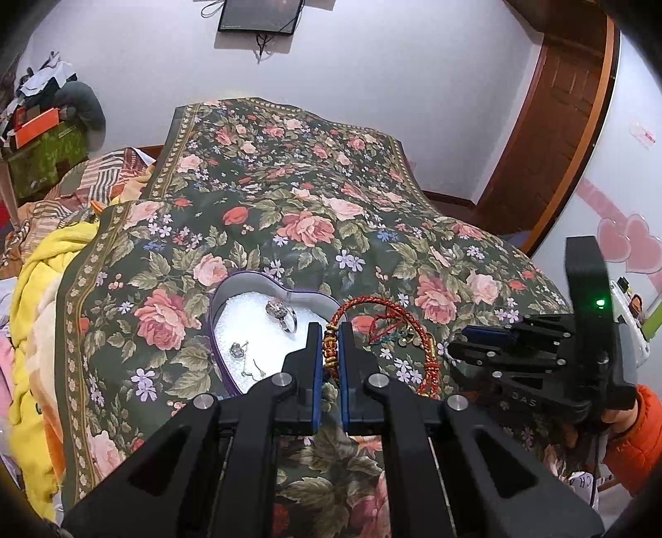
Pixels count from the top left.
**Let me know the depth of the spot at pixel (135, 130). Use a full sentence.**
From the viewpoint of this photo, the spot at pixel (135, 130) is 100.8 centimetres away.

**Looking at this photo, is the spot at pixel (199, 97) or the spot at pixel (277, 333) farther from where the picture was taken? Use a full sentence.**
From the camera's viewpoint, the farther of the spot at pixel (199, 97) and the spot at pixel (277, 333) is the spot at pixel (199, 97).

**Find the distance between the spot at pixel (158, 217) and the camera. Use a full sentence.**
The camera sees the spot at pixel (158, 217) at a depth of 23.9 centimetres.

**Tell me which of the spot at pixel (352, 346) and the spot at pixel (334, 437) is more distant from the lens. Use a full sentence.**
Given the spot at pixel (352, 346) and the spot at pixel (334, 437), the farther one from the lens is the spot at pixel (334, 437).

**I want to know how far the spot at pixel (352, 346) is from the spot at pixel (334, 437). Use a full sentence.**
Measured point to point, the spot at pixel (352, 346) and the spot at pixel (334, 437) are 9.5 centimetres apart.

